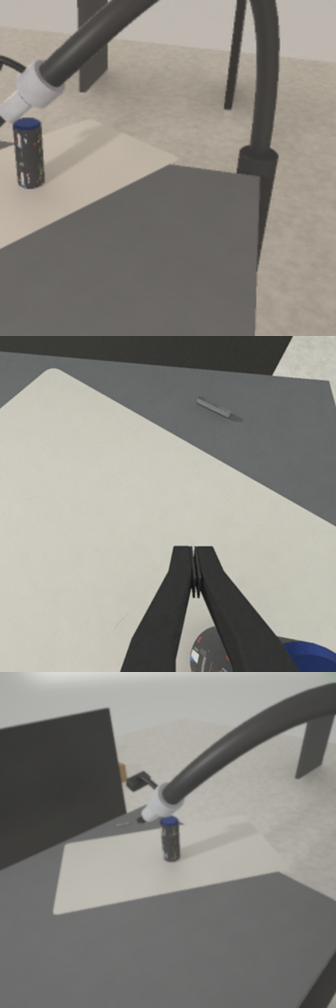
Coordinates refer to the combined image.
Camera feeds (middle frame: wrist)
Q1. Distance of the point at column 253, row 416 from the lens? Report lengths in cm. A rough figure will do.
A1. 32cm.

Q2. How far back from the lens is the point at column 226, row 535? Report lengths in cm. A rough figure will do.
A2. About 26cm from the camera.

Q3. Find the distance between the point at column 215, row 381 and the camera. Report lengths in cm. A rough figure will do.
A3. The point at column 215, row 381 sits about 33cm away.

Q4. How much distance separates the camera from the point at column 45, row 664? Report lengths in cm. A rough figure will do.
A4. About 21cm.

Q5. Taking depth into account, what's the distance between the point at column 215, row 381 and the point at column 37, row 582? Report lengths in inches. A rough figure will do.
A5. Around 12in.

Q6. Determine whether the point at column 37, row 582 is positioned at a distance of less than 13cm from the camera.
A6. No.

